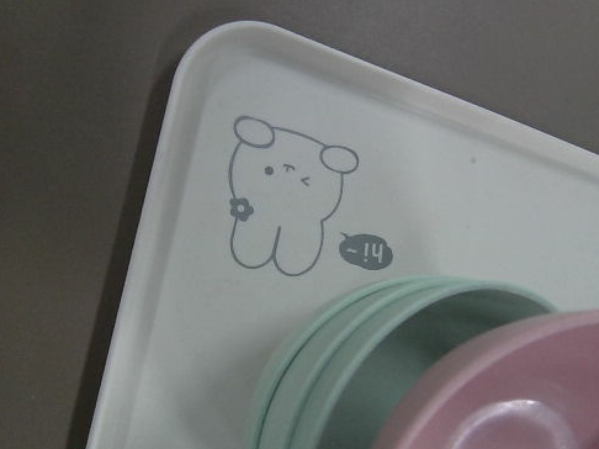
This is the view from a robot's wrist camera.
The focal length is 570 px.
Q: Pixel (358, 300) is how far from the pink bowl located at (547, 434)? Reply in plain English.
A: ~9.0 centimetres
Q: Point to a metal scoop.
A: This photo doesn't show any metal scoop.
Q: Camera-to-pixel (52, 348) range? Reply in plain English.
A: Looks like 22.1 centimetres.
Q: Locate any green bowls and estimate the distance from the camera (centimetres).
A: (325, 397), 16.1 centimetres
